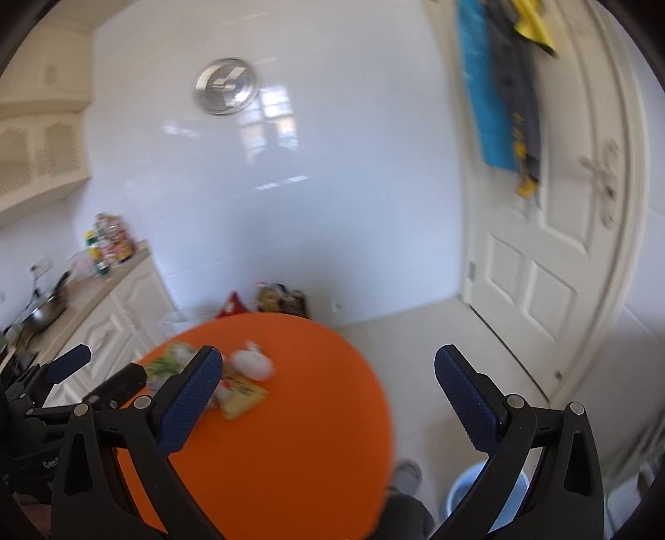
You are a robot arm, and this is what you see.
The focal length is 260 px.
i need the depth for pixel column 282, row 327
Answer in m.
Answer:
0.516 m
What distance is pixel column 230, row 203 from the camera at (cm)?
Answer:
116.3 cm
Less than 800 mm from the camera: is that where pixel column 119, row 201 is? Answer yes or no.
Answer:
No
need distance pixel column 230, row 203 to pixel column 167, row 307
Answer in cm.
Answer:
70.6 cm
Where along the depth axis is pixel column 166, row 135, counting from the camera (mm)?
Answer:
943 mm
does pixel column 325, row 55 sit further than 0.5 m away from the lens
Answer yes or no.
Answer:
Yes
